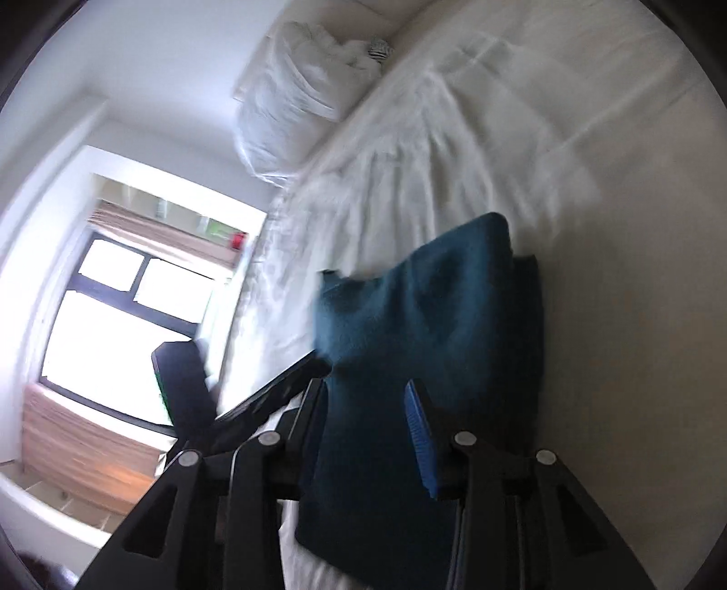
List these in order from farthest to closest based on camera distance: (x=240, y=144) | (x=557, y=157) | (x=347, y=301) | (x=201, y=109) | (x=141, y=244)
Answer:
(x=141, y=244)
(x=201, y=109)
(x=240, y=144)
(x=347, y=301)
(x=557, y=157)

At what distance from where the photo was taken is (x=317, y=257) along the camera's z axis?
1.556ft

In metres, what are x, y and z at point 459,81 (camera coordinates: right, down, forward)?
(0.142, -0.348, 0.293)

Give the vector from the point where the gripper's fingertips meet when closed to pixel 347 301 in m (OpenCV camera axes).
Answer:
(-0.016, -0.047, 0.110)

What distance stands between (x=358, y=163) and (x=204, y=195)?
1.809 m

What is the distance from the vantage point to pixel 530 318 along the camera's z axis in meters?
0.134

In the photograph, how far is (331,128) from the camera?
2.918 feet

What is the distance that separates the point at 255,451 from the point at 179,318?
2.623 metres

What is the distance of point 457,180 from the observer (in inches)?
9.37

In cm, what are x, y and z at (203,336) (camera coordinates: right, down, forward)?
(-140.9, 19.7, 214.0)

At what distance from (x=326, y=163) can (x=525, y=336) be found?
0.778 m

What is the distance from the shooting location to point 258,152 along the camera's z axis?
954mm

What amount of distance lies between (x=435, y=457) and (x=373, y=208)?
0.349m

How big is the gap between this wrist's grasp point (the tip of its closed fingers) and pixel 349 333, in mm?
89

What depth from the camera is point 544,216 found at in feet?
0.488

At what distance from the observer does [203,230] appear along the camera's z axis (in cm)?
215.2

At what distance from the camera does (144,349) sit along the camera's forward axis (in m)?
1.835

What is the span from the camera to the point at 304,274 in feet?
1.637

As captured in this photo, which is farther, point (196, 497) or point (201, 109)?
point (201, 109)

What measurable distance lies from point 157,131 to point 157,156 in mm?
314

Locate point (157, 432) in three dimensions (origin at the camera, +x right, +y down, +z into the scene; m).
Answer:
(-1.647, 0.950, 1.616)

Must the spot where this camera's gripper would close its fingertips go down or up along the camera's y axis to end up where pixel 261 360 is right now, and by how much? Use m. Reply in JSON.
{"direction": "down", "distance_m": 0.059}

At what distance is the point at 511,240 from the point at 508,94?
0.664 feet

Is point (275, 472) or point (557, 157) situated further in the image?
point (557, 157)

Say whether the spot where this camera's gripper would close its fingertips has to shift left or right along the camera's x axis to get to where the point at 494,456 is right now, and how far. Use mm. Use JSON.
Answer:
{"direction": "right", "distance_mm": 37}

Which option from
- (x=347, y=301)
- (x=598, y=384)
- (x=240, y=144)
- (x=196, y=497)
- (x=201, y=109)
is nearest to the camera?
(x=196, y=497)

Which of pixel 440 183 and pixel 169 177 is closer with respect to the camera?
pixel 440 183
